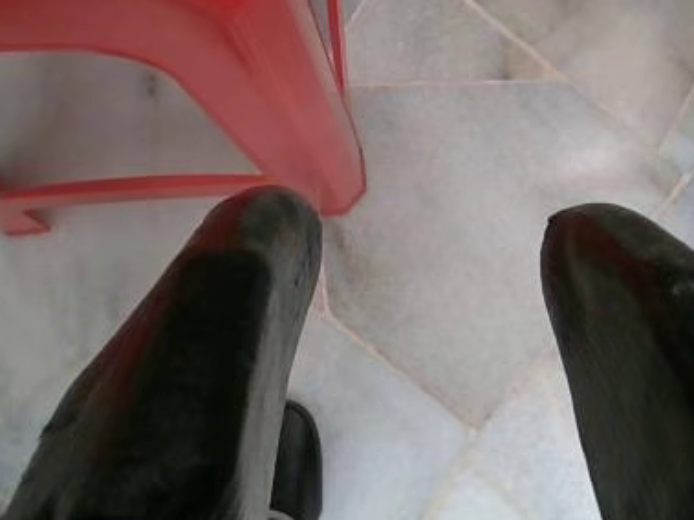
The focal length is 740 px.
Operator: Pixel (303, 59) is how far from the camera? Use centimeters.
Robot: It's roughly 37.8 cm from the lens.
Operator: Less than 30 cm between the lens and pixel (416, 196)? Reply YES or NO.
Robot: NO
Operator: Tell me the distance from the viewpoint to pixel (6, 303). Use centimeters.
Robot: The depth is 68.5 cm.
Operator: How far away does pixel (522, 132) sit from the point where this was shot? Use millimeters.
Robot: It's about 686 mm away.
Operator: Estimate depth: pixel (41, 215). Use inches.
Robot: I'd say 26.2 in.
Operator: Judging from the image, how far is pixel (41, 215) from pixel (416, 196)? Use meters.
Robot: Roughly 0.337 m.
